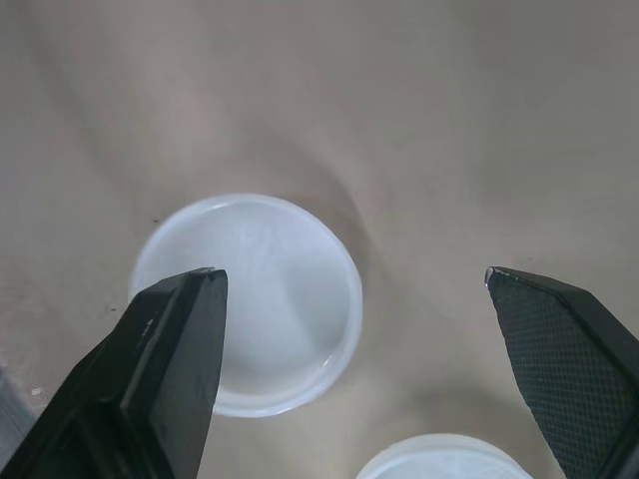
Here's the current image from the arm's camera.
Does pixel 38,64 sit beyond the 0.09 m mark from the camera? Yep
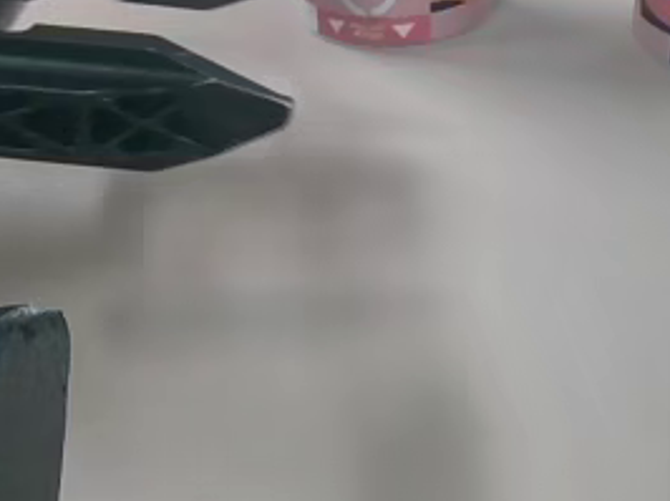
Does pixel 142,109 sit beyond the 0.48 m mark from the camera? Nope
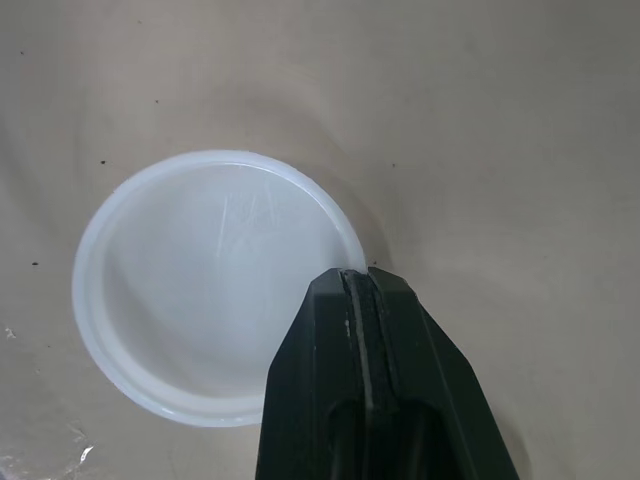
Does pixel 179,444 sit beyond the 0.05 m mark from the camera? Yep
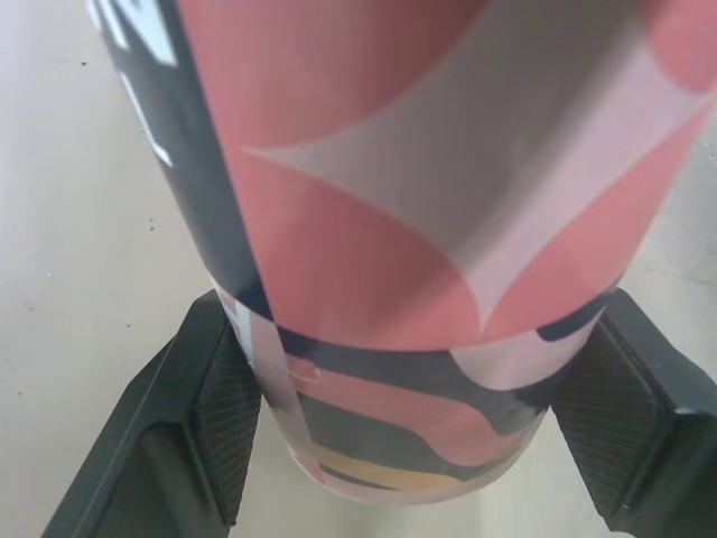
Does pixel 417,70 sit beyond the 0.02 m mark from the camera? Yep
